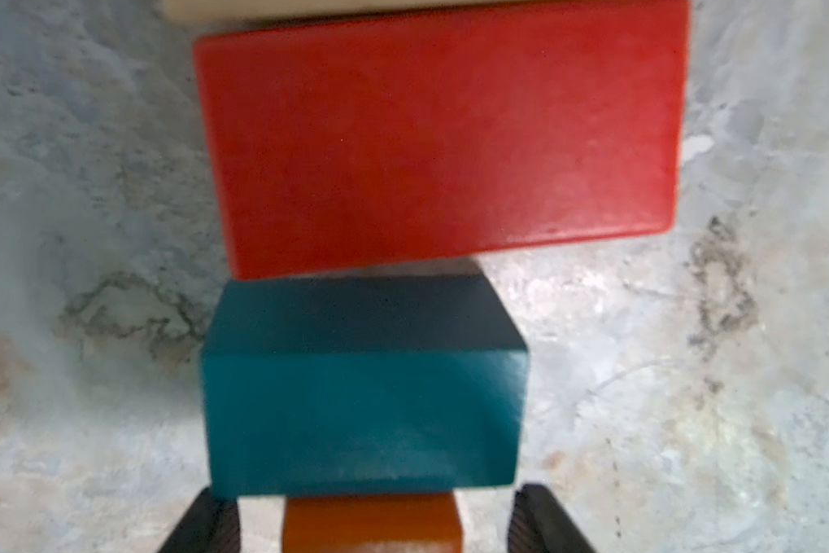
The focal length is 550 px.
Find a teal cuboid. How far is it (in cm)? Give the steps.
Pixel: (360, 379)
Endpoints: (203, 389), (525, 382)
Apparent span = √((525 − 203)² + (389 − 382)²) = 322 px
Physical span ≈ 4.8 cm
Depth = focal length × physical span ÷ apparent span = 550 × 4.8 ÷ 322 = 8.2 cm
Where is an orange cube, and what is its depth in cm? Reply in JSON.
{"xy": [372, 551], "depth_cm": 8.5}
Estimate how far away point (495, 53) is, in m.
0.065
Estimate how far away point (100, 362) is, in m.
0.107
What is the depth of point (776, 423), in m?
0.119
